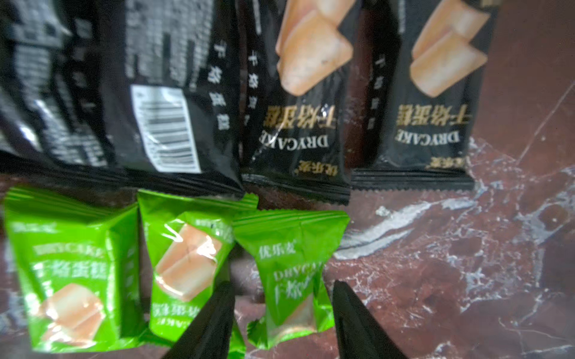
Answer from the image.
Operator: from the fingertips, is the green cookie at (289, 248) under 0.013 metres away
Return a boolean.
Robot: False
